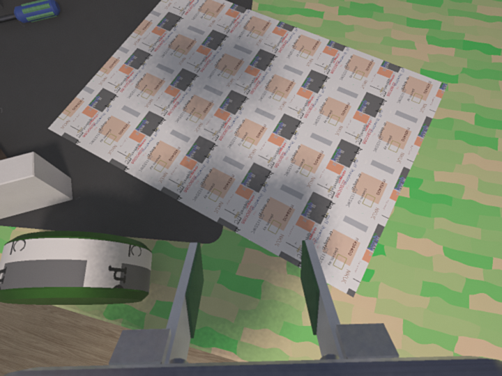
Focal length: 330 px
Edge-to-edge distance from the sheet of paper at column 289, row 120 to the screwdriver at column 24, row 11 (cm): 8.3
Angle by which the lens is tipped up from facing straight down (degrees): 22
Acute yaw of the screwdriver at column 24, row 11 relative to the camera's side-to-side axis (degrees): 15
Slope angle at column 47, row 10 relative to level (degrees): 67
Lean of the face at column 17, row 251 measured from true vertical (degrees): 70
